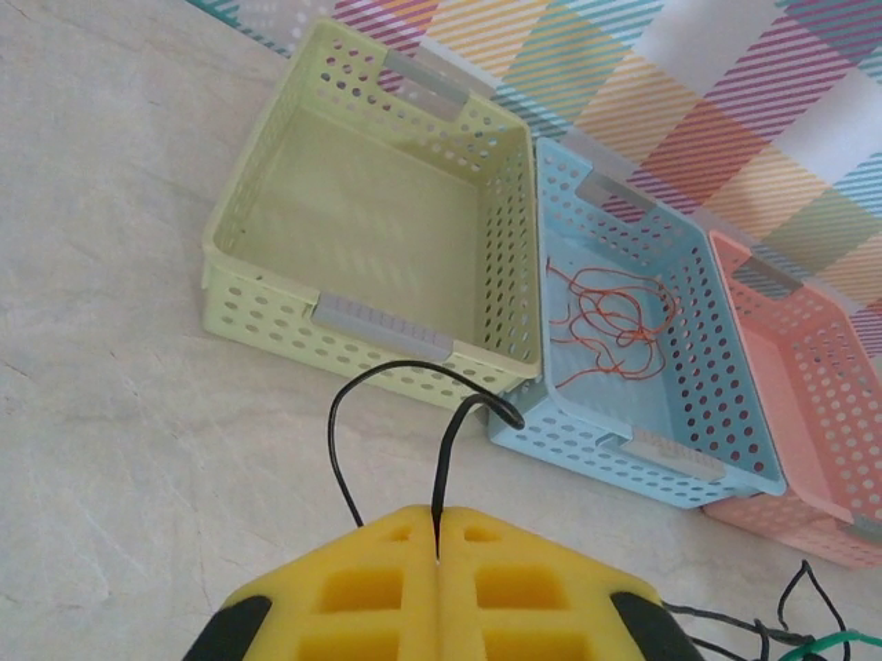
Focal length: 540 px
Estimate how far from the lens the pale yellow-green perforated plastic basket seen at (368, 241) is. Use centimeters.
43.7

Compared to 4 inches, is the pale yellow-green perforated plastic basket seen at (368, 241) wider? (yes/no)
yes

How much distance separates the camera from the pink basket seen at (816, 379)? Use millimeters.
597

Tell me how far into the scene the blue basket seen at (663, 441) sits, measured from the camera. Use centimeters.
33.9

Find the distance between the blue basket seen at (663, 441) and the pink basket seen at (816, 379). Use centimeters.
38.2

